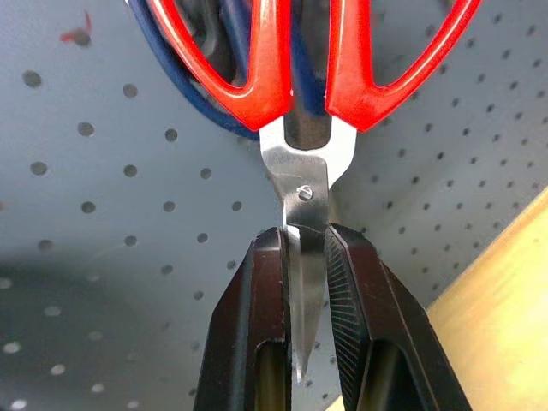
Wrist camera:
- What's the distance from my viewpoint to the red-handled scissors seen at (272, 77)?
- About 79 mm
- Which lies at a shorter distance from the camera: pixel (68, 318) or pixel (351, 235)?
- Pixel (351, 235)
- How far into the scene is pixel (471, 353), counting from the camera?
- About 233 mm
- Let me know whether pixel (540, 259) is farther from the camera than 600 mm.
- No
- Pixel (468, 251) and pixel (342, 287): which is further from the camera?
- Pixel (468, 251)
